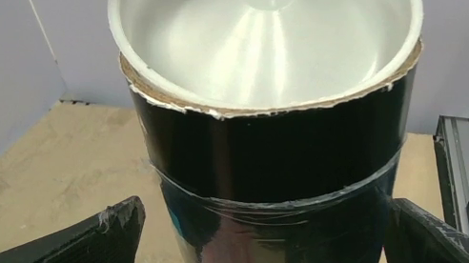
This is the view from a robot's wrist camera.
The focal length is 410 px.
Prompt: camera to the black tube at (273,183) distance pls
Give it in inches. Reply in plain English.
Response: 3.2 in, roughly.

